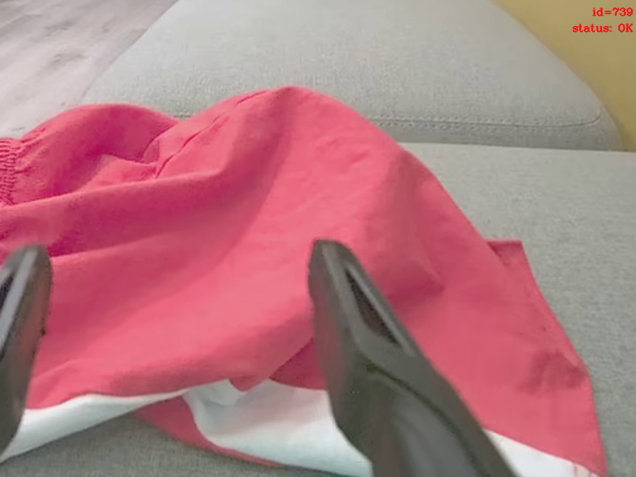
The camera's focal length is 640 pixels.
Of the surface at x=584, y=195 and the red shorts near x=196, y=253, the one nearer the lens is the red shorts near x=196, y=253.
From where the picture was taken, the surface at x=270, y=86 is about 66.4cm away.
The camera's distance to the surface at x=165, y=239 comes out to 25.6cm.
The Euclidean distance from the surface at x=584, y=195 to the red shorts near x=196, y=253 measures 25.5cm.
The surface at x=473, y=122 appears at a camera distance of 65.6cm.
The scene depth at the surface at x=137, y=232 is 25.5cm.
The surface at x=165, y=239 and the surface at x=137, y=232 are 1.2cm apart.
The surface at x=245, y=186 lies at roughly 27.9cm from the camera.
